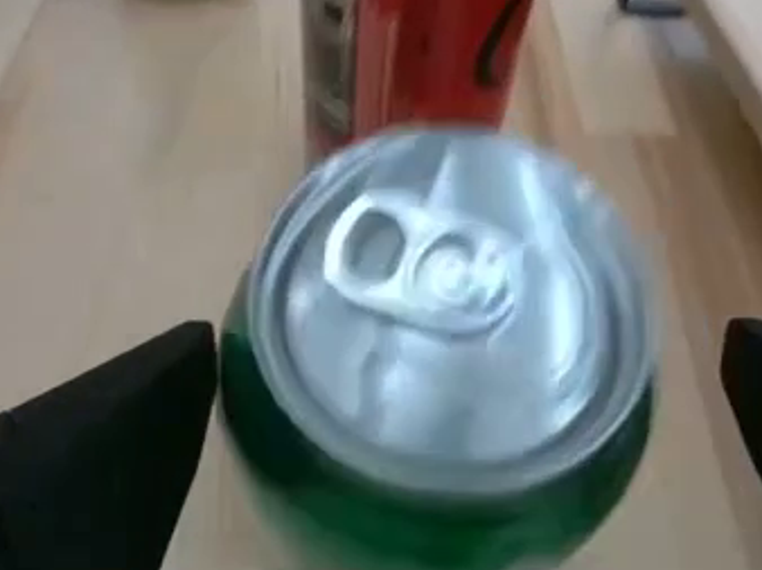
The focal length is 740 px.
gap fingertips the green can:
1.8 cm
